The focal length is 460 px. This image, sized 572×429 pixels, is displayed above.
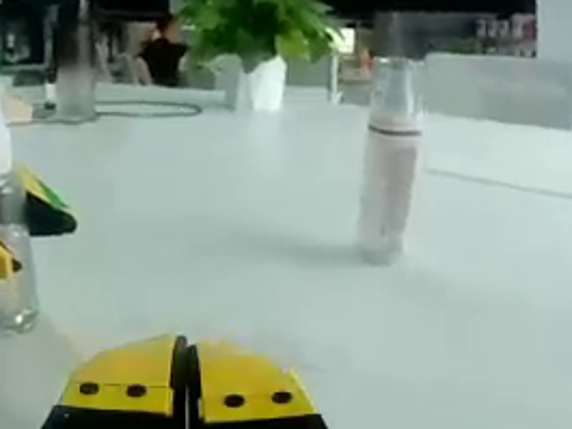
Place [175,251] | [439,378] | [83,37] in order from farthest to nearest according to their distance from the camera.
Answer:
[83,37]
[175,251]
[439,378]

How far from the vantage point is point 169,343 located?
10.5 centimetres

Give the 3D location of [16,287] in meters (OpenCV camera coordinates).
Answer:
(-0.116, 0.038, 0.178)

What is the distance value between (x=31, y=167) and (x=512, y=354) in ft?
1.572

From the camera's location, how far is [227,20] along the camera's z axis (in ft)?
2.907

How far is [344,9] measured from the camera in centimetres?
526.4

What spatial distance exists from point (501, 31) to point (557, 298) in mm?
5765

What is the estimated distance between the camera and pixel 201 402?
8.4 cm

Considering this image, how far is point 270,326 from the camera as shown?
0.699ft

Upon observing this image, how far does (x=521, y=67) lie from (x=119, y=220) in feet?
3.638

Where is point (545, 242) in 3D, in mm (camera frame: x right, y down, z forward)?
(199, 30, 314)

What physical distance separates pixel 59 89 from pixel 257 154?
44.0 centimetres

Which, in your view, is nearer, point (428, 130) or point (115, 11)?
point (428, 130)

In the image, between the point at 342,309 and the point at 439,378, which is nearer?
the point at 439,378

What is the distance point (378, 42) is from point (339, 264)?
221.04 inches

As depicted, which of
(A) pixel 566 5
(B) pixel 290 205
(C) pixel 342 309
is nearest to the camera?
(C) pixel 342 309

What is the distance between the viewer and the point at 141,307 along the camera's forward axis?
217 mm

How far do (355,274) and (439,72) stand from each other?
3.538 feet

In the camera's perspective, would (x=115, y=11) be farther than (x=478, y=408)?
Yes

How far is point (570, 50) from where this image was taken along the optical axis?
4.317 meters

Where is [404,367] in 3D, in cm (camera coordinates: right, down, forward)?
(5.2, 6.6, 18.5)

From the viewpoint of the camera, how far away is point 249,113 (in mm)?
972

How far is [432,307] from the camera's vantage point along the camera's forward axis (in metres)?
0.233
